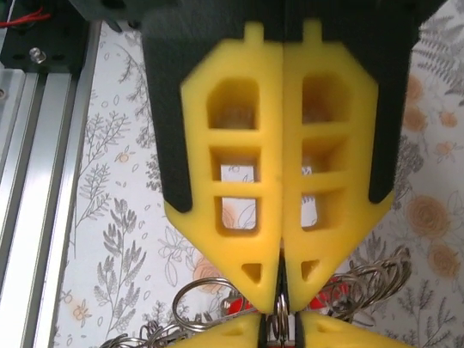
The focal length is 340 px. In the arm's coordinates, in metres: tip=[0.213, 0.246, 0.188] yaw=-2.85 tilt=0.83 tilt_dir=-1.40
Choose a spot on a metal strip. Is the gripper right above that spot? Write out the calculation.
Metal strip: pixel (25, 274)
Going straight down, the gripper lands at: (249, 334)
Offset right in the image ≈ -0.173 m
Offset up in the image ≈ 0.045 m
Image right, in the arm's axes = (cos(yaw), sin(yaw)) = (cos(-2.85), sin(-2.85)) = (-0.958, -0.287)
Image up, in the arm's axes = (-sin(yaw), cos(yaw)) = (0.287, -0.958)
Move = offset right * image right + offset up * image up = -0.173 * (-0.958, -0.287) + 0.045 * (0.287, -0.958) = (0.179, 0.007) m
Target = tip + move = (0.213, 0.246) + (0.179, 0.007) = (0.392, 0.253) m
Length of the move = sqrt(0.179^2 + 0.007^2) = 0.179 m
Lined up (within 0.02 m)? 0.179 >= 0.02, so no
